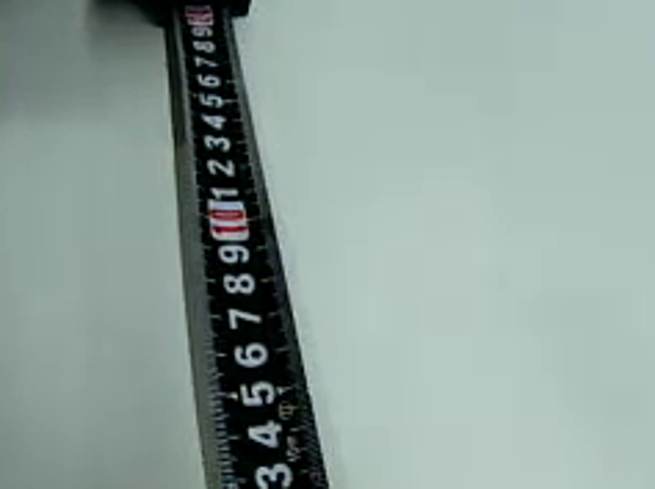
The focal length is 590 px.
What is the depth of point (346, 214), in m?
0.163
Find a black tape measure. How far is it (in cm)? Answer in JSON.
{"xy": [258, 429], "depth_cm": 12.5}
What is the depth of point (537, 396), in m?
0.139
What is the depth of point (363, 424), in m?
0.138
